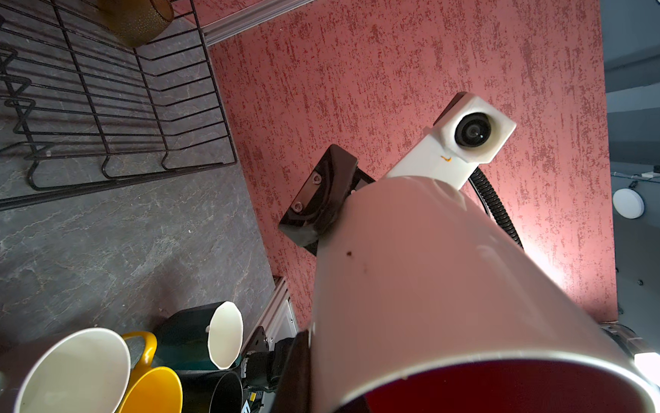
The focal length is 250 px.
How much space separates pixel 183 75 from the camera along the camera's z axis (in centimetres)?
54.8

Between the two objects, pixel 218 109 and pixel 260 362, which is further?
pixel 218 109

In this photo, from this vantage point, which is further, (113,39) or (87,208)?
(113,39)

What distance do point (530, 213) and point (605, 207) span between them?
6.63 inches

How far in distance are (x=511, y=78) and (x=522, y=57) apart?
4.9 cm

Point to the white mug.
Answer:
(429,288)

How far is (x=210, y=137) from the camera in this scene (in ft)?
2.008

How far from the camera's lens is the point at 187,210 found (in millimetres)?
491

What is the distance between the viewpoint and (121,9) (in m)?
0.353

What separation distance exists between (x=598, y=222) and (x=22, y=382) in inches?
41.90

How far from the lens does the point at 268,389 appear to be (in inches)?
18.68

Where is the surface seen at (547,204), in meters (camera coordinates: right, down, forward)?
(0.580, -0.007, 0.710)

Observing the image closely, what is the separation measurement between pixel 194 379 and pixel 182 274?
6.35 inches

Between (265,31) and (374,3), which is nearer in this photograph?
(374,3)

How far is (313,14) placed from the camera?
67.4cm

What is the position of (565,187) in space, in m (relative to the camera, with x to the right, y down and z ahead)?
(0.614, -0.048, 0.695)

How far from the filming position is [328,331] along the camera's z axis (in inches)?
2.80

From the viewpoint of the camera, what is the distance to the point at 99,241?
1.068 ft
